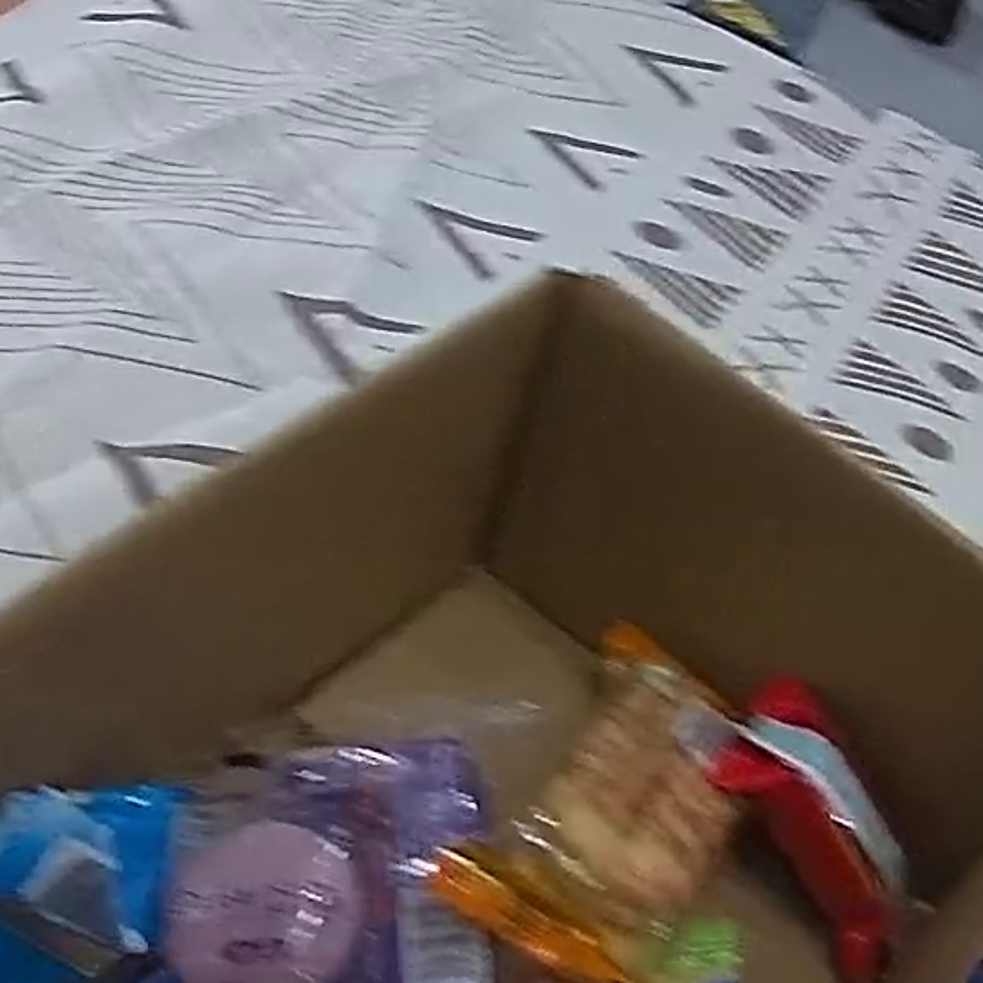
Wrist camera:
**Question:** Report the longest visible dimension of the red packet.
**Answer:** around 59 millimeters

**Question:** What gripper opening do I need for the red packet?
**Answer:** around 24 millimeters

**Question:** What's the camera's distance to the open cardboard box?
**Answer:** around 278 millimeters

